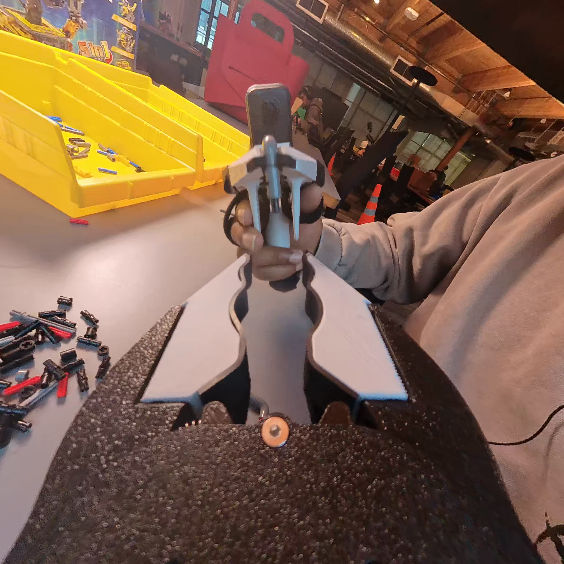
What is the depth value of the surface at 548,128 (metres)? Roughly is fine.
~4.61 metres
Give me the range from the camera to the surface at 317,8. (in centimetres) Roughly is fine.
~479 centimetres
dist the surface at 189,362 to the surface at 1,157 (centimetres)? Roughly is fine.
~37 centimetres
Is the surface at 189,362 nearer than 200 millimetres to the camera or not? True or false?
true
